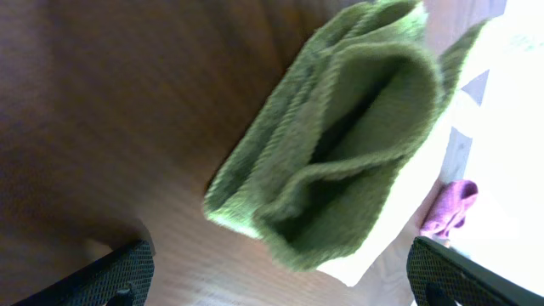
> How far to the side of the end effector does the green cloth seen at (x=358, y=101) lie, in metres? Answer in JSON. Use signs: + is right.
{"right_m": 0.029}
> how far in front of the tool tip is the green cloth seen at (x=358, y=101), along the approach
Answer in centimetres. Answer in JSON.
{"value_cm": 2.1}
